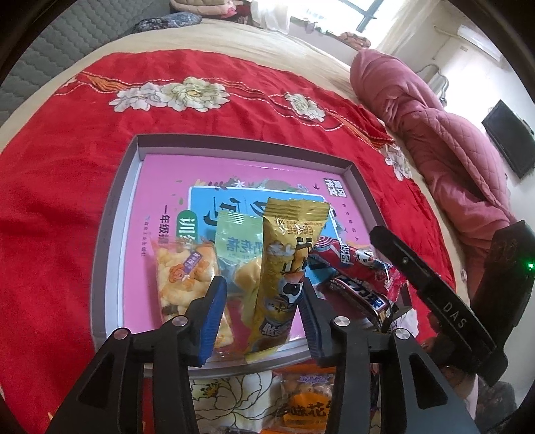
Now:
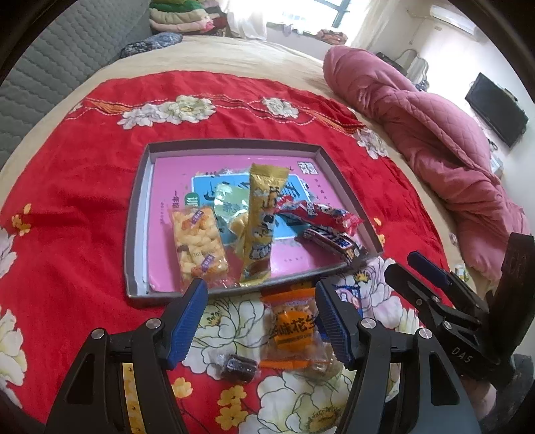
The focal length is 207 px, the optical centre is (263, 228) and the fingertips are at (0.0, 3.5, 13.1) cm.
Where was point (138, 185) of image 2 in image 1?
[117, 192]
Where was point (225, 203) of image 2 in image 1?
[230, 239]
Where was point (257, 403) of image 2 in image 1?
out of view
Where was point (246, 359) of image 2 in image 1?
[246, 430]
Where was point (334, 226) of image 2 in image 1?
[372, 282]
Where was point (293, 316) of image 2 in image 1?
[310, 399]
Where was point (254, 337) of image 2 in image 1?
[258, 410]
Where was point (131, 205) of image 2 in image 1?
[103, 221]
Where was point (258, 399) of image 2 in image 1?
out of view
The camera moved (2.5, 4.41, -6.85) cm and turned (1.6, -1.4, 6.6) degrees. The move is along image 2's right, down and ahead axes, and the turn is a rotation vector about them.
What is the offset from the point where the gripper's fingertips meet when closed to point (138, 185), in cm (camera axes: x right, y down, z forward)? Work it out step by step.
In image 1: (117, 192)
Lens distortion: too large to triangulate
Depth ≈ 22.1 cm
Right of the camera ≈ -15.6 cm
Down from the camera ≈ -5.4 cm
Offset = (right, down, depth) − fingertips = (-15.6, -5.4, 22.1) − (0.0, 3.5, 13.1) = (-15.6, -8.9, 9.0) cm
If I closed now, would that point be between the fingertips? no
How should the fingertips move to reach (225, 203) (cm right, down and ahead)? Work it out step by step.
In image 1: (230, 239)
Lens distortion: small
With the camera's turn undone = (230, 239) rotated by (-1.6, 1.4, -6.6) degrees = (237, 248)
Shift in y = 248 − 203 = 45 px
Pixels from centre = 248 − 228 = 20 px
Depth = (focal length × move down − pixels from centre × move ahead) ÷ shift = (207 × 4.41 − 20 × (-6.85)) ÷ 45 = (912.87 − (-137)) ÷ 45 = 1049.87 ÷ 45 = 23.3 cm
Right of the camera = (x − centre x) × depth ÷ focal length = (225 − 263) × 23.3 ÷ 207 = -4.3 cm
Down from the camera = (y − centre y) × depth ÷ focal length = (203 − 228) × 23.3 ÷ 207 = -2.8 cm
Offset = (right, down, depth) − fingertips = (-4.3, -2.8, 23.3) − (0.0, 3.5, 13.1) = (-4.3, -6.3, 10.2) cm
If I closed now, would that point be between the fingertips? no
